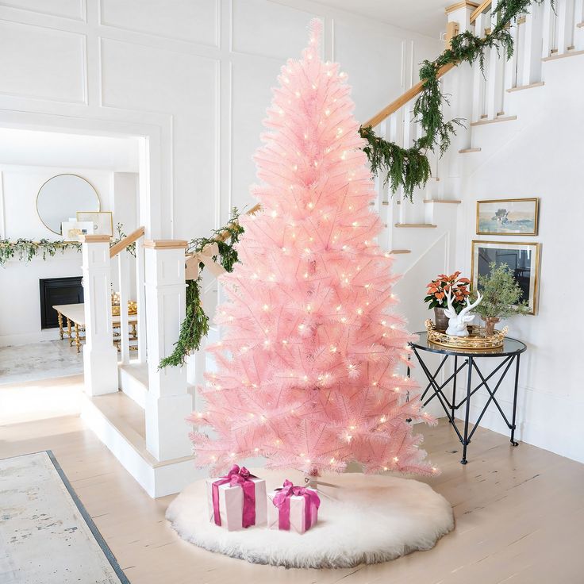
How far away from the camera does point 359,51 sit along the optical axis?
4.53 meters

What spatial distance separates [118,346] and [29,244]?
2.05m

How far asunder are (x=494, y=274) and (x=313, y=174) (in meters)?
1.65

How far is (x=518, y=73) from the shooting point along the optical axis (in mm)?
3730

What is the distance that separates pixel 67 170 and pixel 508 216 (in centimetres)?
615

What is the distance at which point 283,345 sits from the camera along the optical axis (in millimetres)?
2609

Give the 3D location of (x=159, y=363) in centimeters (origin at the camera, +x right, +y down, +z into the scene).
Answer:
(-68, 36, 283)

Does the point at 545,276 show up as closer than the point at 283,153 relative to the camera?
No

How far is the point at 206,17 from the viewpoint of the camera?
3.88 meters

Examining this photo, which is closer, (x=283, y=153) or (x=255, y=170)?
(x=283, y=153)

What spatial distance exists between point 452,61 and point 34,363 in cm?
510

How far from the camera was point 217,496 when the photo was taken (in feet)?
8.05

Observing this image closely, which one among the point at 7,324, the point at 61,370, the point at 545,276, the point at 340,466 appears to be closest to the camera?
the point at 340,466

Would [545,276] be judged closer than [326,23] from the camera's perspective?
Yes

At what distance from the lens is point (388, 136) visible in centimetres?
387

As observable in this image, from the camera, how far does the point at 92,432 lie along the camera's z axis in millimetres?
3779

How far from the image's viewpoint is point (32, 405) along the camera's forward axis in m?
4.39

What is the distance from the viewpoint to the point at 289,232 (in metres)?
2.58

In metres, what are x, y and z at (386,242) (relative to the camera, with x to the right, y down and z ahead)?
(0.65, -0.34, 3.80)

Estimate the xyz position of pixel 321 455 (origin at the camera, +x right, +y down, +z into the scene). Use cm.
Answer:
(14, 75, 254)

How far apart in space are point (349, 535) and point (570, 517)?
114 cm

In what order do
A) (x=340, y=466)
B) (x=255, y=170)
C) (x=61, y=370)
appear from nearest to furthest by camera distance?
(x=340, y=466), (x=255, y=170), (x=61, y=370)

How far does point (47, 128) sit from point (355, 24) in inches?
101
